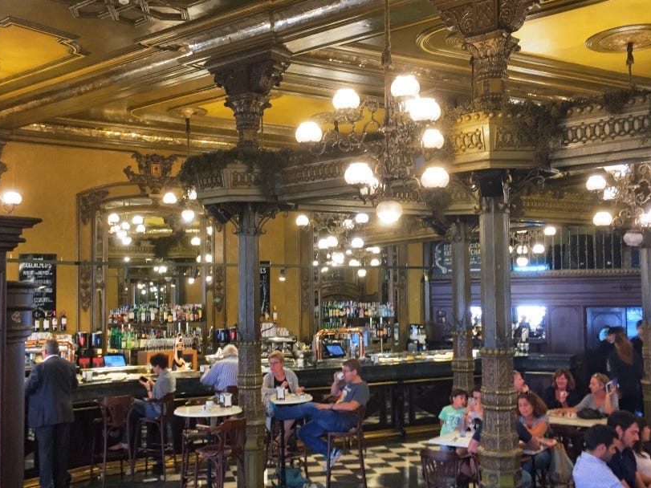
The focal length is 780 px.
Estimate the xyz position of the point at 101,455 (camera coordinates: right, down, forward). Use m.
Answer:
(-2.63, 2.48, 9.07)

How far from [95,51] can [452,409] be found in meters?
5.54

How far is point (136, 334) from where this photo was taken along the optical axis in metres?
13.6

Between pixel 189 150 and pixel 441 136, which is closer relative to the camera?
pixel 441 136

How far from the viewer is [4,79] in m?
10.1

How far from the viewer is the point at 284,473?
837 centimetres

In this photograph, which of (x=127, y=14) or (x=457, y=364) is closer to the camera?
(x=127, y=14)

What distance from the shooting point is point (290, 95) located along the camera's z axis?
10.7m

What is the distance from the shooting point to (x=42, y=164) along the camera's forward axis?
1291cm

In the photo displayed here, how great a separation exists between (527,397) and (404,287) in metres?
10.8

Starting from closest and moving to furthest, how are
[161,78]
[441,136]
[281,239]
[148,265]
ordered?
[441,136]
[161,78]
[148,265]
[281,239]

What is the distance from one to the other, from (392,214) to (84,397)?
16.2ft

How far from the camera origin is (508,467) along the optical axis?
231 inches

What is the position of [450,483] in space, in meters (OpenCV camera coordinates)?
(0.97, 1.86, 6.04)

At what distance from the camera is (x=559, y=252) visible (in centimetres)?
1591

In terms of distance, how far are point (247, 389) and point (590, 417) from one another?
347cm

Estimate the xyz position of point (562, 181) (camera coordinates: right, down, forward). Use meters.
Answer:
(2.77, -0.73, 9.15)

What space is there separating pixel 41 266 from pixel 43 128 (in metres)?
2.29

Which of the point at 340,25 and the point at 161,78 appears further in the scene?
the point at 161,78

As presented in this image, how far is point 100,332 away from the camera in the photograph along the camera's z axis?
13070 mm

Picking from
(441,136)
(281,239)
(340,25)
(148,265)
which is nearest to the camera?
(441,136)

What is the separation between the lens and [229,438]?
24.0ft

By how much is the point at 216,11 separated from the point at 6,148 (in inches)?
262
